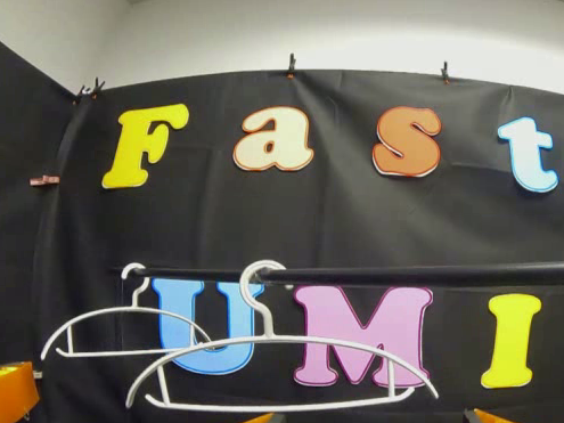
| camera range gap the spot at pixel (278,89) over the rail at (439,275) (centimeters) | 87.3 |
| estimated depth of the spot at pixel (522,141) (centimeters) | 92.2 |
| the rail at (439,275) to the spot at pixel (491,172) straight line (centimeters) | 83.1 |
| further back: the spot at pixel (225,90) or the spot at pixel (491,172) | spot at pixel (225,90) |
